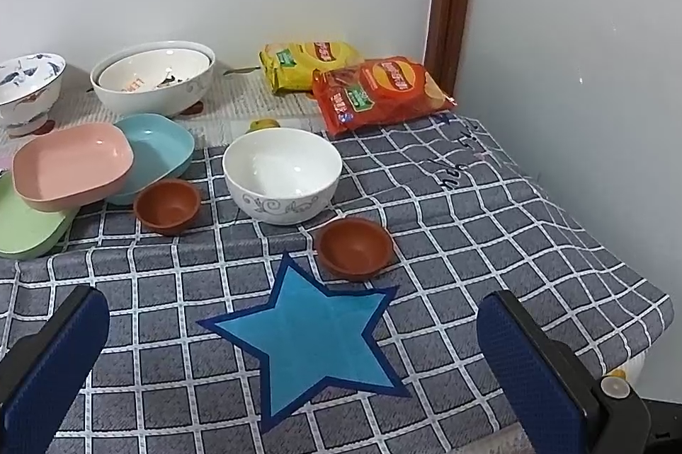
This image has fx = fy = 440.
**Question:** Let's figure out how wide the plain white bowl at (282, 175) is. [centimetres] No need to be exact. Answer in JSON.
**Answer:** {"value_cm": 12}

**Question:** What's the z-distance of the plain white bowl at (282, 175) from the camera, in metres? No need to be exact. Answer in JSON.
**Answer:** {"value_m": 0.49}

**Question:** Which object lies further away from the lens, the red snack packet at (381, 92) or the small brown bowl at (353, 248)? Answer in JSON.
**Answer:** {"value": "red snack packet"}

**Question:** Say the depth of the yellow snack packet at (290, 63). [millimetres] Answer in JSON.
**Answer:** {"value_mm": 675}

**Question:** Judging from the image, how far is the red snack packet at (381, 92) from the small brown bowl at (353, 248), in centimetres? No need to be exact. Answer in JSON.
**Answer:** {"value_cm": 27}

